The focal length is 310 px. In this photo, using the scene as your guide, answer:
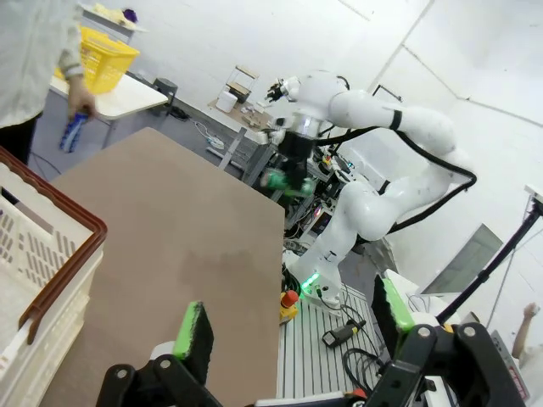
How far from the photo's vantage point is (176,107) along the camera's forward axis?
3693mm

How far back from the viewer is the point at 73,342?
13.56 inches

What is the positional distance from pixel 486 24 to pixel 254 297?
4.084 meters

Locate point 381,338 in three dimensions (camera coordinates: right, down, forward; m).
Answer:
(0.407, 0.487, 1.029)

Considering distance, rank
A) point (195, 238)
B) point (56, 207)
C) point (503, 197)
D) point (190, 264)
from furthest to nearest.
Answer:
1. point (503, 197)
2. point (195, 238)
3. point (190, 264)
4. point (56, 207)

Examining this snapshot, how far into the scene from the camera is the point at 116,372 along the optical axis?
0.268ft

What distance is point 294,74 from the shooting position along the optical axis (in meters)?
3.367

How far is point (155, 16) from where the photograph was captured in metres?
3.101

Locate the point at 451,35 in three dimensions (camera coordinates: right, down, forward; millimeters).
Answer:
(2128, -2047, 2797)

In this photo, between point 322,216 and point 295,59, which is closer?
point 322,216

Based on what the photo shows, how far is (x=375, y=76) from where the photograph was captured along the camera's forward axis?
3.244 metres

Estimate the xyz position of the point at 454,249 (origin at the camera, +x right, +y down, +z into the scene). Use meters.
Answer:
(1.640, 0.374, 2.423)

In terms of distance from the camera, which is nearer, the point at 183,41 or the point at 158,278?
the point at 158,278

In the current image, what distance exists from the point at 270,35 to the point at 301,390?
348.0 cm

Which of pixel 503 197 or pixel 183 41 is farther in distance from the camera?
pixel 183 41

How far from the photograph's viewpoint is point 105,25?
279.4 cm

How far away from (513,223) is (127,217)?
250.5cm

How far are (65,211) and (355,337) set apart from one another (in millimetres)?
948

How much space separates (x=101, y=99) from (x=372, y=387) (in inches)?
53.51

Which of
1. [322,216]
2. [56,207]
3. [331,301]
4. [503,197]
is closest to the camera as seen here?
[56,207]

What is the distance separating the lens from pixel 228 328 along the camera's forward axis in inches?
21.67

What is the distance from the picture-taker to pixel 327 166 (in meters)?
2.606

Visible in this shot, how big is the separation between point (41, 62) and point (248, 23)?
10.521 feet
